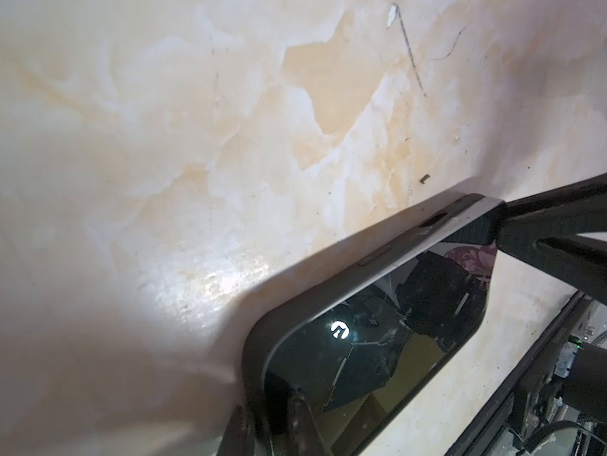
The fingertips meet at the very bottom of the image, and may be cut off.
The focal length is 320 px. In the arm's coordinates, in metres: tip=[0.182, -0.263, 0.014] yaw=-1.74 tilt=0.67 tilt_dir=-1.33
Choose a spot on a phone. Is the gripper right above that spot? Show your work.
Phone: pixel (356, 342)
Spot straight below the gripper: (264, 427)
Error right in the picture ~ 0.037 m
Error up in the picture ~ 0.014 m
Picture right, in the arm's axes = (cos(yaw), sin(yaw)) = (cos(-1.74), sin(-1.74)) = (-0.168, -0.986)
Picture up, in the arm's axes = (-sin(yaw), cos(yaw)) = (0.986, -0.168)
Move = error right * picture right + error up * picture up = 0.037 * (-0.168, -0.986) + 0.014 * (0.986, -0.168) = (0.008, -0.039) m
New position = tip + move = (0.182, -0.263) + (0.008, -0.039) = (0.190, -0.302) m
Distance to move = sqrt(0.008**2 + (-0.039)**2) = 0.040 m
Lined up (within 0.02 m)? 0.040 >= 0.02, so no
